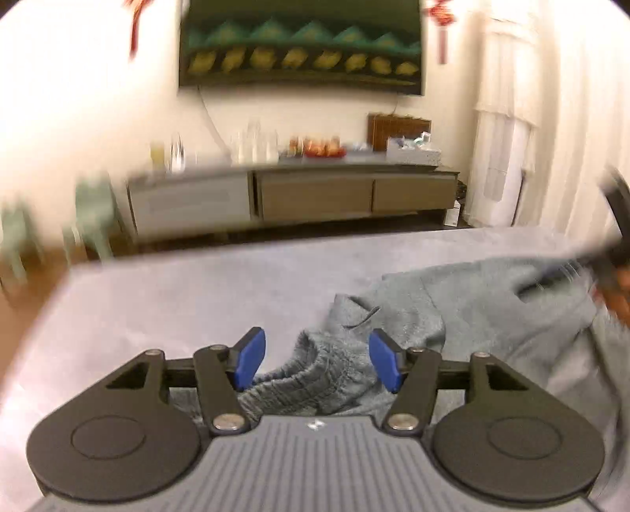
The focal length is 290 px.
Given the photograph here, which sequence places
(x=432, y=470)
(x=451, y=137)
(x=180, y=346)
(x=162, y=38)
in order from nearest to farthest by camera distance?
(x=432, y=470) < (x=180, y=346) < (x=162, y=38) < (x=451, y=137)

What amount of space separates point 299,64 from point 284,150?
0.503 meters

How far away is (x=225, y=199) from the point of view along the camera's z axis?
131.9 centimetres

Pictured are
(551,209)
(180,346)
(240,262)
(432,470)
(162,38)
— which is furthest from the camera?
(551,209)

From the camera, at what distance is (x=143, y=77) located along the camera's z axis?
3.826ft

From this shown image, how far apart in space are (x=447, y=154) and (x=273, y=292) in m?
1.902

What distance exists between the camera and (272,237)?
5.010ft

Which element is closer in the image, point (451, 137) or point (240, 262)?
point (240, 262)

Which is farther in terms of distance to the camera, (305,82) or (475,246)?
(305,82)

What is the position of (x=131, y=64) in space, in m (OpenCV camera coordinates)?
(-1.040, -1.134, 1.101)

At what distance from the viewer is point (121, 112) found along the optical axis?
122.2cm

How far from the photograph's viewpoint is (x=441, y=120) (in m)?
1.687

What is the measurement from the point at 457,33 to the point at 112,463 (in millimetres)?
2333

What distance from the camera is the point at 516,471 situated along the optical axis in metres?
0.039

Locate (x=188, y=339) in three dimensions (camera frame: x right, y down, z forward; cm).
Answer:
(-15.4, 8.5, 31.9)

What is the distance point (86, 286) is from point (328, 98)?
1567 millimetres

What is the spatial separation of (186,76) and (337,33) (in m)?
0.841

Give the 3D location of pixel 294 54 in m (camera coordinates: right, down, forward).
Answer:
(-0.123, -1.127, 1.257)

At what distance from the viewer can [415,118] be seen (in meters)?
1.618

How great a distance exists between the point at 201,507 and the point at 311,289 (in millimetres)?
378

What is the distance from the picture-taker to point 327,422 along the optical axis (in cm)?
6.2

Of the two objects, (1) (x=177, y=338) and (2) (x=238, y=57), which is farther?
(2) (x=238, y=57)

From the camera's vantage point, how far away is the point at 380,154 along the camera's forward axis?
62.00 inches
